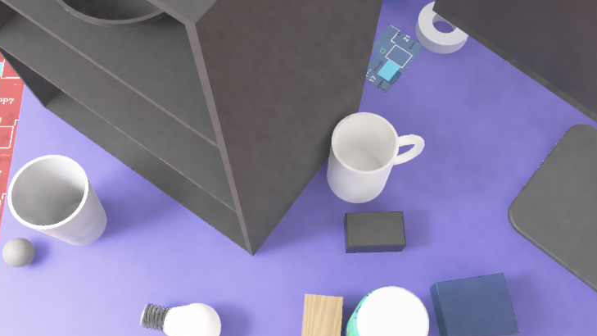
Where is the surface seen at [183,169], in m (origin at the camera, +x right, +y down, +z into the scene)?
(-0.104, 0.001, 0.550)

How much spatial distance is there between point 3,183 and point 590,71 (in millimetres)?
1227

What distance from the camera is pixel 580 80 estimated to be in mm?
559

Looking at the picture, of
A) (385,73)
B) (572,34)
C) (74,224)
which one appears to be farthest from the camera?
(385,73)

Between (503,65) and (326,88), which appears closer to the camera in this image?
(326,88)

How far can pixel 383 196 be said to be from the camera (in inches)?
27.53

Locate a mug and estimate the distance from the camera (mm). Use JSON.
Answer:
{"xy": [365, 152], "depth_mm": 715}

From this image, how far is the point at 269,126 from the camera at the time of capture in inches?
17.82

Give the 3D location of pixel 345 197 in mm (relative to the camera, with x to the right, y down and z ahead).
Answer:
(54, 34, 688)

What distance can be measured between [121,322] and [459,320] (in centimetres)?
35.4

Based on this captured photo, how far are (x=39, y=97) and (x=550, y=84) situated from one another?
22.12 inches

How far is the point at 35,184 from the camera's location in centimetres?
62.2

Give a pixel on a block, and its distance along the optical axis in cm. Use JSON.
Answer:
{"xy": [374, 232], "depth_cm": 65.3}

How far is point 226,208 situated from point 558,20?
38.7cm

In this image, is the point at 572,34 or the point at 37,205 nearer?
the point at 572,34

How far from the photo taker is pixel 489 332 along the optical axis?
0.611m

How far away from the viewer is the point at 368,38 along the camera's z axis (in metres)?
0.556

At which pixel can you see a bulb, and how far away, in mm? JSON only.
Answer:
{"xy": [184, 324], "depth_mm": 598}

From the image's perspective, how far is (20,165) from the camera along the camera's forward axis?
71.0cm

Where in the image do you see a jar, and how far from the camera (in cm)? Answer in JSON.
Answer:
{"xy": [386, 329], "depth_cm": 52.5}

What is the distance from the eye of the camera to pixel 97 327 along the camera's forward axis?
2.103 ft
